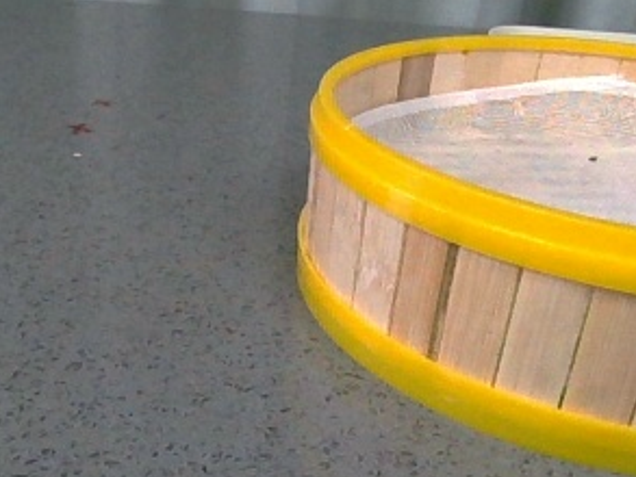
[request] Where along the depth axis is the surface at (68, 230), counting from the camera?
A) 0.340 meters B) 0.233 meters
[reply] A)
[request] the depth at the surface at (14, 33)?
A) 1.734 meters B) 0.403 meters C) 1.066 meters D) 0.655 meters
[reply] D)
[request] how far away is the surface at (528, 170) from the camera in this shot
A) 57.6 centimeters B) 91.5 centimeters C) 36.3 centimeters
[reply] C)
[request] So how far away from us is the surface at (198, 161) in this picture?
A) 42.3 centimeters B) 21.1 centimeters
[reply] A)
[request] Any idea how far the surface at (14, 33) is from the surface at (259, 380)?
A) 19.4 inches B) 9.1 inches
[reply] A)
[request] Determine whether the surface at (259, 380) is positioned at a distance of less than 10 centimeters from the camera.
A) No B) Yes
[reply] A)
